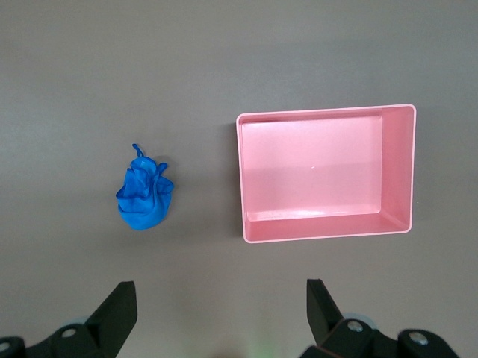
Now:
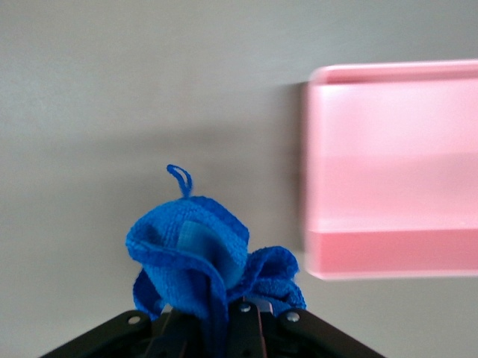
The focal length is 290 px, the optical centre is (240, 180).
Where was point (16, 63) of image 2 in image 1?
[60, 113]
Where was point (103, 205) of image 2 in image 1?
[111, 204]
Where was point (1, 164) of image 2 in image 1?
[44, 178]
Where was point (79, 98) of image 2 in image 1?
[99, 134]
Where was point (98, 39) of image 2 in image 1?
[112, 98]
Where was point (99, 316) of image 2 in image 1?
[105, 290]
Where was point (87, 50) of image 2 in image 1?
[106, 104]
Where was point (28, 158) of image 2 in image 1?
[62, 173]
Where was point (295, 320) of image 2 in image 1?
on the gripper
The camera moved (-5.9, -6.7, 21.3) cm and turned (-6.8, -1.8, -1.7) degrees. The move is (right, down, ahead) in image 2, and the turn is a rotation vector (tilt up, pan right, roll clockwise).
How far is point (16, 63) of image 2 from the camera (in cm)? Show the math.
Match in image 1: (60, 113)
Lens distortion: small
With the camera's turn undone = (60, 113) rotated by (6.8, 1.8, 1.7) degrees = (69, 72)
Parallax in x = 69 - 16 = 53 px
Pixels from centre = 69 - 240 = -171 px
Depth = (focal length · move right - pixels from centre · move ahead) / parallax = (290 · (-5.9) - (-171) · 21.3) / 53 = (-1711 - (-3642.3)) / 53 = 1931.3 / 53 = 36.4 cm
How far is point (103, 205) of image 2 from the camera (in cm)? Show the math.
Match in image 1: (111, 204)
Lens distortion: small
With the camera's turn undone = (111, 204) rotated by (6.8, 1.8, 1.7) degrees = (122, 166)
Parallax in y = 166 - 205 = -39 px
Pixels from centre = 166 - 180 = -14 px
Depth = (focal length · move down - pixels from centre · move ahead) / parallax = (290 · (-6.7) - (-14) · 21.3) / (-39) = (-1943 - (-298.2)) / (-39) = -1644.8 / (-39) = 42.2 cm
